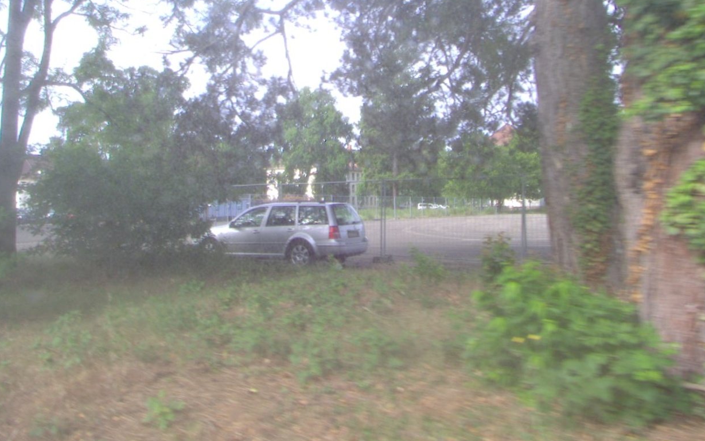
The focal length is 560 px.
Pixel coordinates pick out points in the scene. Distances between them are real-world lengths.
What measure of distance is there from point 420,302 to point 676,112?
165 inches

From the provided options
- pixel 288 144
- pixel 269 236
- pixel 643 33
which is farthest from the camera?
pixel 269 236

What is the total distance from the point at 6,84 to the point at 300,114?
5.10m

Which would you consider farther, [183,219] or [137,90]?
[183,219]

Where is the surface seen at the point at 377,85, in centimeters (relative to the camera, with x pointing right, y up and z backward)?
(46, 248, -1081)

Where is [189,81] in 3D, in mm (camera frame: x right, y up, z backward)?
(-2602, 2113, -8751)

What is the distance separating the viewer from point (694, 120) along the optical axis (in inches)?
119

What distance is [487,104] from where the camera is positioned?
38.8 ft

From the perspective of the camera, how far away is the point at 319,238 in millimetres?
11886

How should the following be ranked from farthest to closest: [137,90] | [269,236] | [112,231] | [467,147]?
[467,147]
[269,236]
[112,231]
[137,90]

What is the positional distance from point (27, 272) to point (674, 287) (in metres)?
9.25

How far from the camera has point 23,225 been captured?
29.7 feet

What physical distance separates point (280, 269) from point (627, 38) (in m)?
8.13

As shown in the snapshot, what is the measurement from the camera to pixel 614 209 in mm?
5192

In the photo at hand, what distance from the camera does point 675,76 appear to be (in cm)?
289

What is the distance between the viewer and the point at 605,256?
17.0 feet

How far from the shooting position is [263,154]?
1102 centimetres

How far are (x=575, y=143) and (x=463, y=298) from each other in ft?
8.62

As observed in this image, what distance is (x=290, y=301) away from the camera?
659 centimetres

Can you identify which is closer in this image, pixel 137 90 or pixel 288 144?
pixel 137 90

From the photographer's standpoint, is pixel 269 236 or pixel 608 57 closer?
pixel 608 57

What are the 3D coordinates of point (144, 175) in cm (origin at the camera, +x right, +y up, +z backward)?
(-379, 77, -1000)

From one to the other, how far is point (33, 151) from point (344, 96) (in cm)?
637
